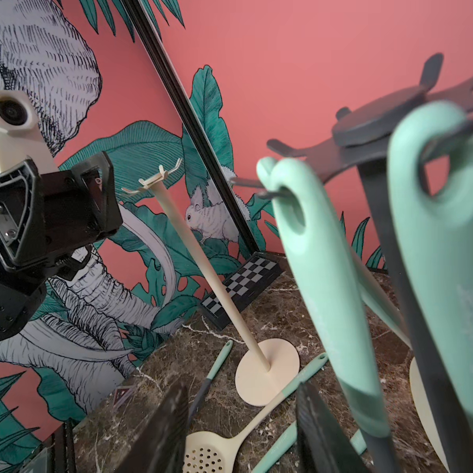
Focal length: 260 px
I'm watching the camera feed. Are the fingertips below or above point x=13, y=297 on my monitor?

below

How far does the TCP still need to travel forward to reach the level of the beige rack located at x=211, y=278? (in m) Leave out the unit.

0.302

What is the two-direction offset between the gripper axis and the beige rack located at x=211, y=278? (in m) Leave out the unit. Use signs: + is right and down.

-0.047, 0.156

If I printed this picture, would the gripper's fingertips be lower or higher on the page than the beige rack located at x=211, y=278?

lower

